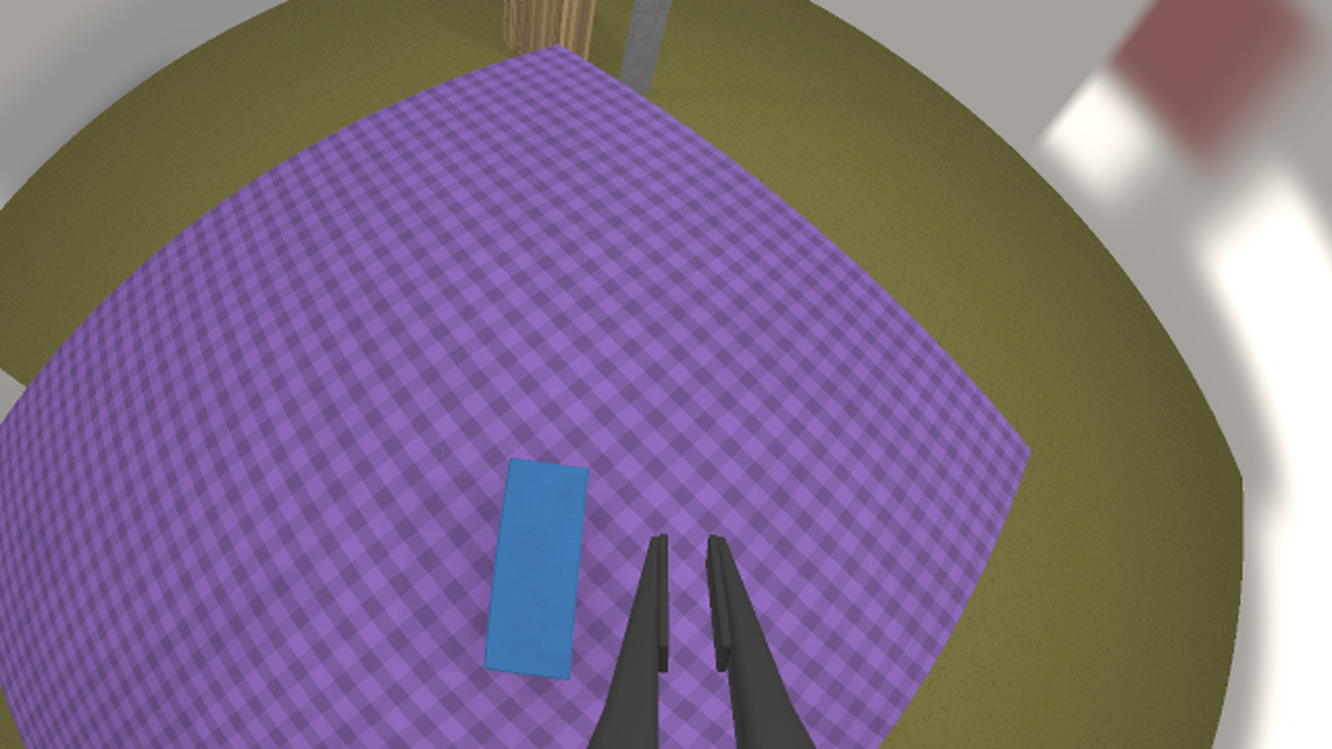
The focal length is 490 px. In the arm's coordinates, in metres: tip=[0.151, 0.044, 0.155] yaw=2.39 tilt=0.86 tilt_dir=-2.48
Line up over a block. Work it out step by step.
Block: pixel (535, 571)
Spot straight below the gripper: (621, 573)
Offset right in the picture ≈ -0.049 m
Offset up in the picture ≈ -0.005 m
Picture right, in the arm's axes = (cos(yaw), sin(yaw)) = (cos(2.39), sin(2.39)) = (-0.731, 0.683)
Picture up, in the arm's axes = (-sin(yaw), cos(yaw)) = (-0.683, -0.731)
Move = offset right × picture right + offset up × picture up = -0.049 × (-0.731, 0.683) + (-0.005) × (-0.683, -0.731) = (0.039, -0.030) m
Goal = tip + move = (0.151, 0.044) + (0.039, -0.030) = (0.190, 0.014) m
Length of the move = √(0.039² + (-0.030)²) = 0.049 m
Lined up before moving (within 0.02 m)? 0.049 ≥ 0.02, so no
